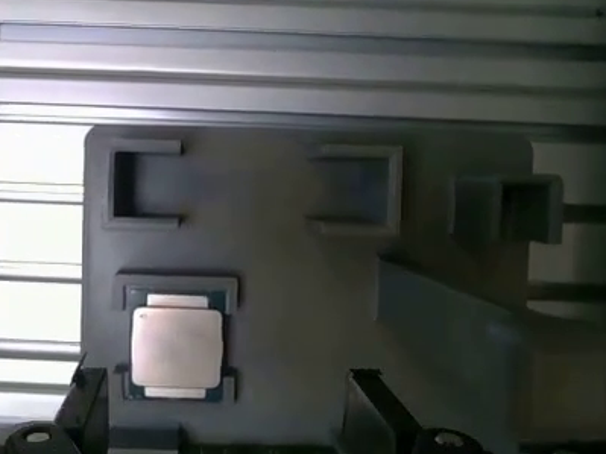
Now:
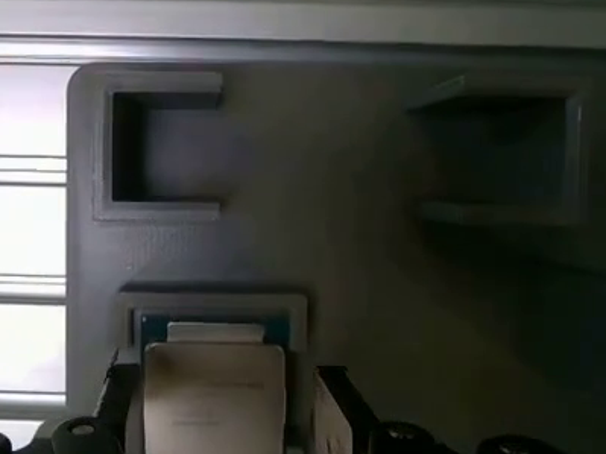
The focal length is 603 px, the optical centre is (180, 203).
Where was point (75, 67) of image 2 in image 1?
[90, 126]
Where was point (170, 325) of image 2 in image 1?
[149, 296]
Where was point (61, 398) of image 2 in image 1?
[77, 347]
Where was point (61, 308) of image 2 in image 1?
[78, 285]
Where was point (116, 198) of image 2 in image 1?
[115, 214]
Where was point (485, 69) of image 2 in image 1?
[360, 131]
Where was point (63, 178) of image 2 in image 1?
[81, 199]
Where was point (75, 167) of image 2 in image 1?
[89, 195]
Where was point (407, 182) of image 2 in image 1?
[306, 206]
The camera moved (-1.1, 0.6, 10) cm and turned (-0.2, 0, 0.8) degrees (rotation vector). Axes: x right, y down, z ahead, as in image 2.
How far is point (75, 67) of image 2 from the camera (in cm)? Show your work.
Match in image 1: (90, 126)
Lens distortion: small
Corrected for the turn = (90, 126) rotated by (0.2, 0, -0.8) degrees = (89, 125)
Disparity in y = 125 − 67 = 58 px
Pixels from centre = 125 − 203 = -78 px
Depth = (focal length × move down − pixels from centre × move ahead) ÷ disparity = (603 × 0.6 − (-78) × 10) ÷ 58 = (361.8 − (-780)) ÷ 58 = 1141.8 ÷ 58 = 19.7 cm
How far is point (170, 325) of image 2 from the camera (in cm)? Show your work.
Match in image 1: (149, 296)
Lens distortion: small
Corrected for the turn = (149, 296) rotated by (0.2, 0, -0.8) degrees = (150, 294)
Disparity in y = 294 − 325 = -31 px
Pixels from centre = 294 − 203 = 91 px
Depth = (focal length × move down − pixels from centre × move ahead) ÷ disparity = (603 × 0.6 − 91 × 10) ÷ (-31) = (361.8 − 910) ÷ (-31) = -548.2 ÷ (-31) = 17.7 cm
